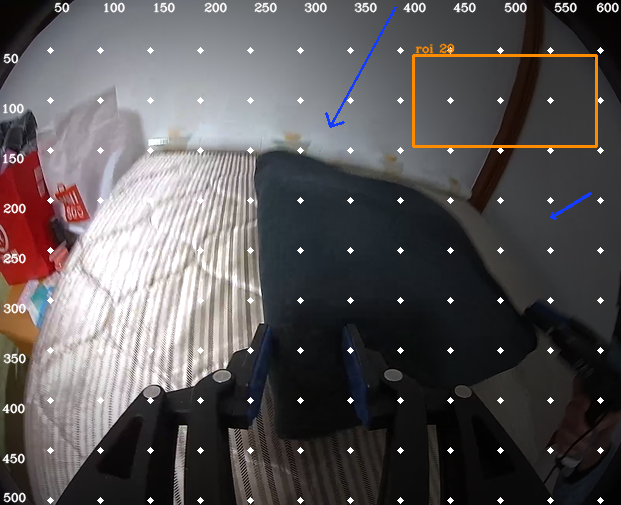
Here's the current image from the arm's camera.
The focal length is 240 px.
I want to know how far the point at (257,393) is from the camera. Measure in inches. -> ~3.0 in.
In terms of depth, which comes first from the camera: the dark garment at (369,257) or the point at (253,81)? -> The dark garment at (369,257).
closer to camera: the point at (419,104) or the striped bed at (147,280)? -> The striped bed at (147,280).
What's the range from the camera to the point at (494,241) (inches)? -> ~17.9 in.
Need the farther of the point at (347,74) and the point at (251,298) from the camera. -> The point at (347,74).
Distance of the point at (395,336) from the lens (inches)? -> ~5.5 in.
